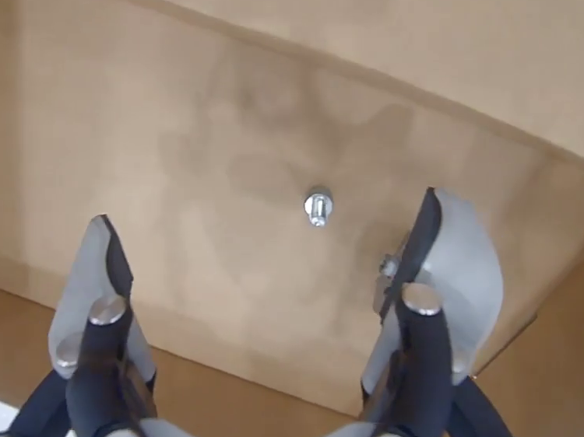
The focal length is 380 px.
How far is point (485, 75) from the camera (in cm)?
8.0
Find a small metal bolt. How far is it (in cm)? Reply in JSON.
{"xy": [320, 210], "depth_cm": 16.7}
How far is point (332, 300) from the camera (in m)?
0.200
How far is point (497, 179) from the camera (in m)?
0.155
